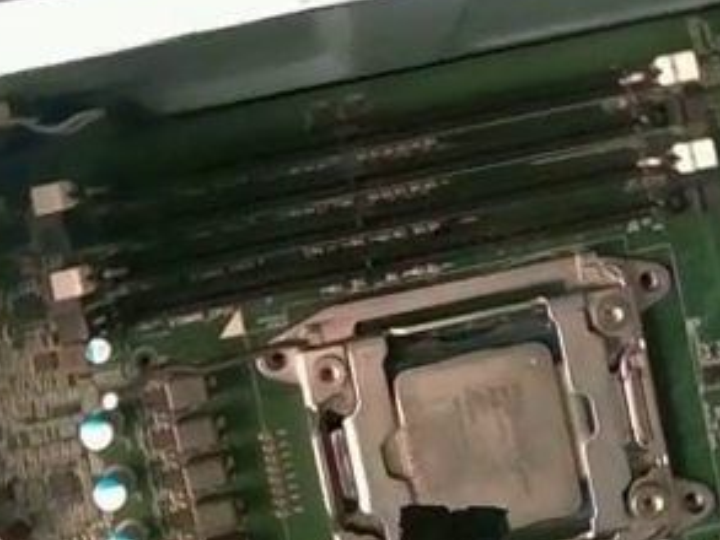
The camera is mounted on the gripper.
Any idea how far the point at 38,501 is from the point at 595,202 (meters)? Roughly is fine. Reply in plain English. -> The straight-line distance between the point at 38,501 and the point at 595,202 is 0.16 meters.
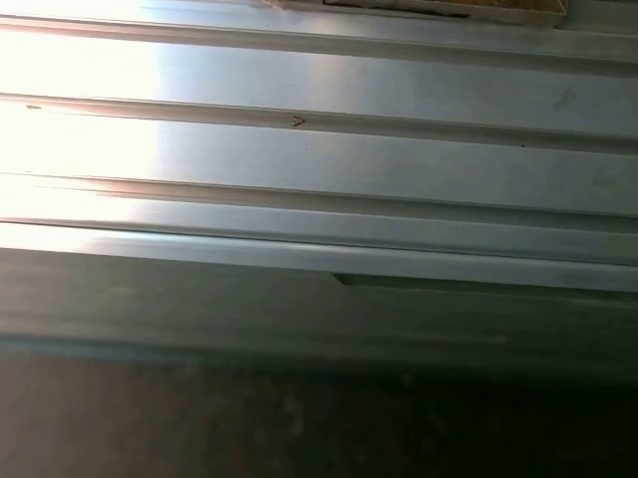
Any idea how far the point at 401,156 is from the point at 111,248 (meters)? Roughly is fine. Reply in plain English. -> The straight-line distance between the point at 401,156 and the point at 111,248 is 0.16 meters.
